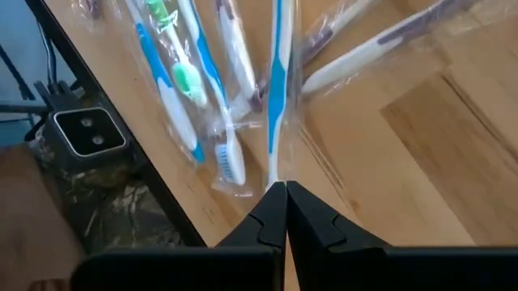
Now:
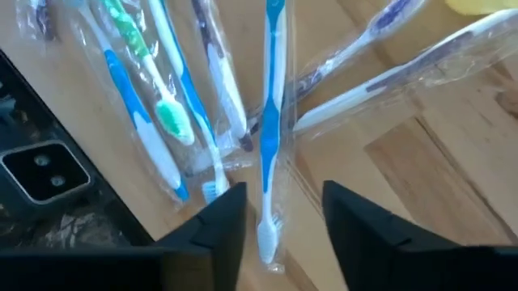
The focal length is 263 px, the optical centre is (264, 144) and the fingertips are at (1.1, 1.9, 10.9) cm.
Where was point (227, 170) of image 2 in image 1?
[238, 131]
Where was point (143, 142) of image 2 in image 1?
[165, 106]
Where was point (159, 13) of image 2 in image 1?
out of view
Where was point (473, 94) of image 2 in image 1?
[515, 40]
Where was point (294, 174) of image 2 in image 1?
[306, 140]
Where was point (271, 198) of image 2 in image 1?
[277, 159]
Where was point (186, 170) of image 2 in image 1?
[202, 133]
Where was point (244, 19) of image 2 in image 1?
out of view
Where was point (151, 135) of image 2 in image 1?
[172, 99]
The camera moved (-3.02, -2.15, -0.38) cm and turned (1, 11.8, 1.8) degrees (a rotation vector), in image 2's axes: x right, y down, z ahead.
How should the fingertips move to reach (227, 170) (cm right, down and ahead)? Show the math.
Match in image 1: (238, 131)
Lens distortion: small
Corrected for the turn = (238, 131) rotated by (-1, -11.8, -1.8) degrees = (181, 137)
Shift in x = 181 - 227 = -46 px
Pixels from centre = 181 - 264 = -83 px
Depth = (focal length · move right - pixels from centre · move ahead) / shift = (263 · (-3.02) - (-83) · (-0.38)) / (-46) = (-794.26 - 31.54) / (-46) = -825.8 / (-46) = 18.0 cm
Right of the camera = (x - centre x) · depth / focal length = (227 - 264) · 18.0 / 263 = -2.5 cm
Down from the camera = (y - centre y) · depth / focal length = (170 - 144) · 18.0 / 263 = 1.8 cm
From the fingertips = (right, down, depth) - fingertips = (-2.5, 1.8, 18.0) - (1.1, 1.9, 10.9) = (-3.6, -0.1, 7.1) cm
Between the fingers? no
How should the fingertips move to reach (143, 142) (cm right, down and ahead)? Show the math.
Match in image 1: (165, 106)
Lens distortion: small
Corrected for the turn = (165, 106) rotated by (-1, -11.8, -1.8) degrees = (96, 111)
Shift in x = 96 - 143 = -47 px
Pixels from centre = 96 - 264 = -168 px
Depth = (focal length · move right - pixels from centre · move ahead) / shift = (263 · (-3.02) - (-168) · (-0.38)) / (-47) = (-794.26 - 63.84) / (-47) = -858.1 / (-47) = 18.3 cm
Right of the camera = (x - centre x) · depth / focal length = (143 - 264) · 18.3 / 263 = -8.4 cm
Down from the camera = (y - centre y) · depth / focal length = (142 - 144) · 18.3 / 263 = -0.1 cm
From the fingertips = (right, down, depth) - fingertips = (-8.4, -0.1, 18.3) - (1.1, 1.9, 10.9) = (-9.5, -2.0, 7.4) cm
Between the fingers? no
